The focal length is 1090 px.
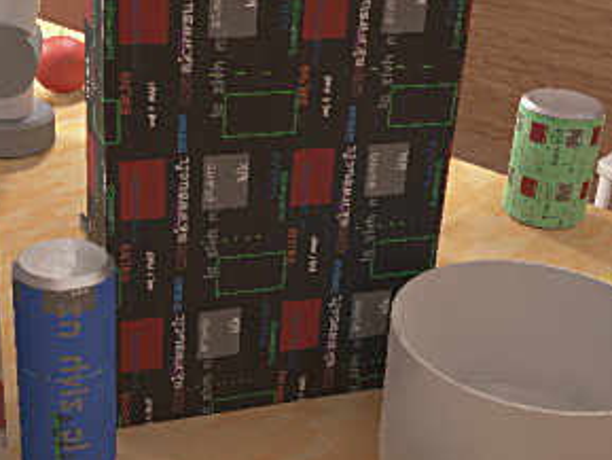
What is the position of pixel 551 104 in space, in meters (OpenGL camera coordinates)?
(0.212, 0.108, -0.940)

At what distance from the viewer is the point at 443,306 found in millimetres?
693

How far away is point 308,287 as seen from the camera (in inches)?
26.24

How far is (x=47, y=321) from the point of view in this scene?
1.833 feet

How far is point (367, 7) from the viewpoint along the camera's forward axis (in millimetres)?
599

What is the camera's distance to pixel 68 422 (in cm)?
58.7

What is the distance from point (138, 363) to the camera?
64.7cm

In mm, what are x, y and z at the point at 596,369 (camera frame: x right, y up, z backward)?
(187, -90, -698)

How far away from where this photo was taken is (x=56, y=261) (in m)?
0.57

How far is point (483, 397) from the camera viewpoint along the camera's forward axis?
553 mm

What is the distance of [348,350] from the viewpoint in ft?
2.29
